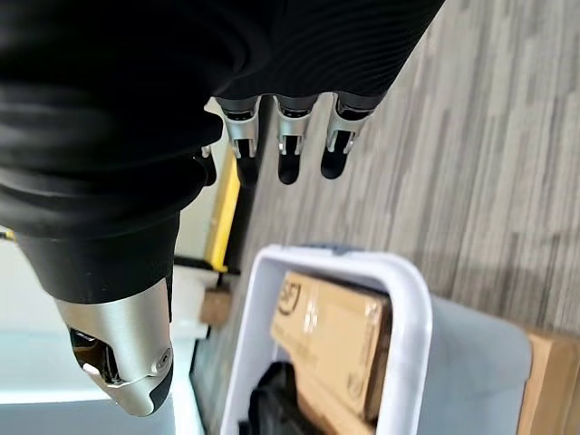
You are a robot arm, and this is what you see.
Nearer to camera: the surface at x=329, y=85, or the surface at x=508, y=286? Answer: Going with the surface at x=329, y=85.
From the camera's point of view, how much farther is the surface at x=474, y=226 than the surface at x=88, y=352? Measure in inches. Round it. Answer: Close to 21 inches.
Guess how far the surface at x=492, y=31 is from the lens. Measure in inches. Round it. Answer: Estimated at 25 inches.
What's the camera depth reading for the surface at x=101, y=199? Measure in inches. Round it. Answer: Roughly 2 inches from the viewpoint.
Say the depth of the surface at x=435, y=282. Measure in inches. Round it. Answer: Close to 26 inches.
